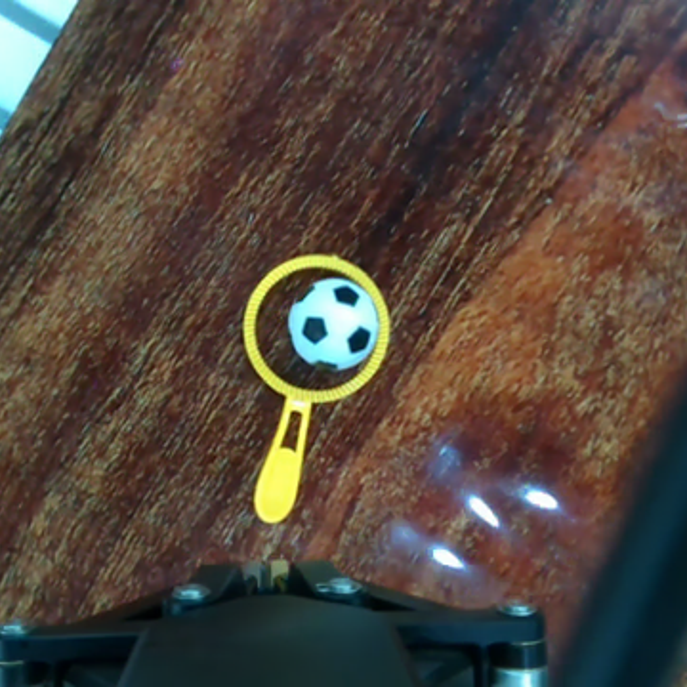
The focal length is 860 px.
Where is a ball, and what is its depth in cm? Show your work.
Position in the image: (334, 317)
Edge pixels: (333, 279), (333, 369)
Span in pixels = 369 − 279 = 90 px
Real span ≈ 3.4 cm
Depth = focal length × real span / span in pixels = 860 × 3.4 / 90 = 32.5 cm
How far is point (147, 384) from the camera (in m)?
0.36
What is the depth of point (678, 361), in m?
0.36
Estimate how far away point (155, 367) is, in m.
0.36
